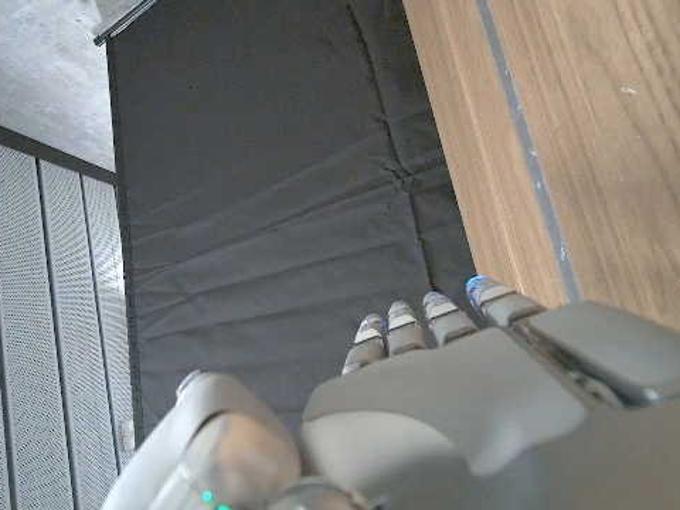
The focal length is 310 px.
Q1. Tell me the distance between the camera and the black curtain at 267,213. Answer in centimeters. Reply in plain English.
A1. It's about 72.7 centimeters away.

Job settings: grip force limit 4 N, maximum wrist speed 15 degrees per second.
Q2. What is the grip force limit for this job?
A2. The grip force limit is 4 N.

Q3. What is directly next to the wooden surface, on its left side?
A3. A wrinkled black fabric sheet is next to the wooden surface.

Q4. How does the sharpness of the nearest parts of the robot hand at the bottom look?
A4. The nearest parts of the hand look soft and somewhat out of focus.

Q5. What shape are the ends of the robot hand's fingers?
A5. Rounded, tapering tips

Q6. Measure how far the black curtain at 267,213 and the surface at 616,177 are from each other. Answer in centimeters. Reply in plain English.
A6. It comes to 64.0 centimeters.

